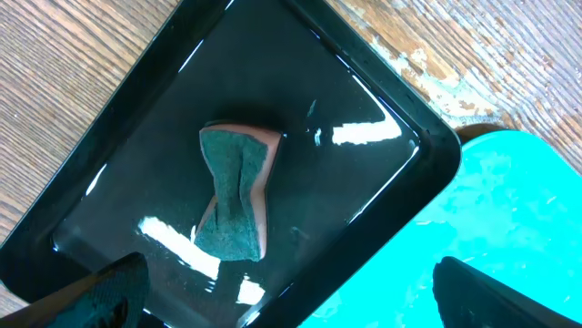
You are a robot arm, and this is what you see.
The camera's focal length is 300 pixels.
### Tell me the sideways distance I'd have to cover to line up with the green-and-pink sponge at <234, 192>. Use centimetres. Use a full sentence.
Lining my fingers up with the green-and-pink sponge at <234, 192> takes a sideways move of 3.8 cm to the left.

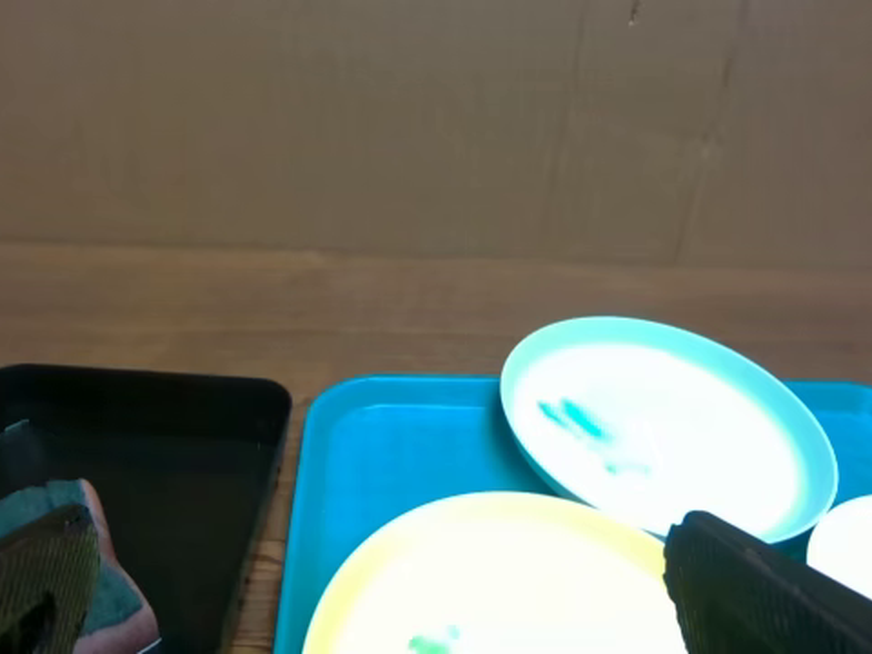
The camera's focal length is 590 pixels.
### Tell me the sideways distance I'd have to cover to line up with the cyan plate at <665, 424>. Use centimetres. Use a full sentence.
Lining my fingers up with the cyan plate at <665, 424> takes a sideways move of 17.9 cm to the right.

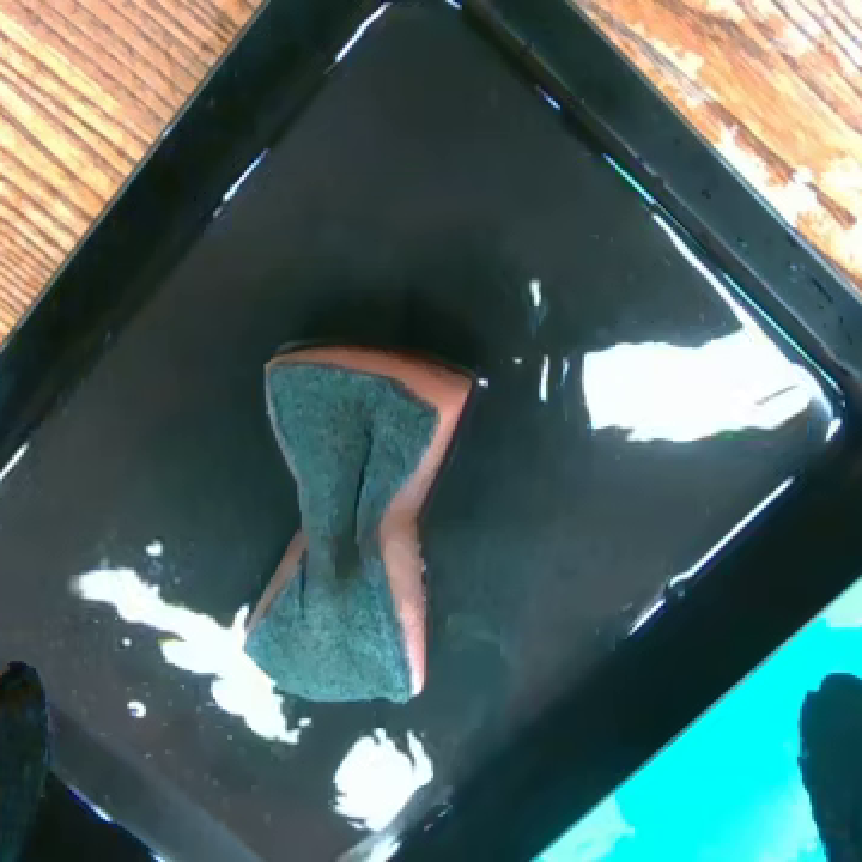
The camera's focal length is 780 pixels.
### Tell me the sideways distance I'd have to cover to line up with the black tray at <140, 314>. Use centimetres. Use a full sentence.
Lining my fingers up with the black tray at <140, 314> takes a sideways move of 8.0 cm to the left.

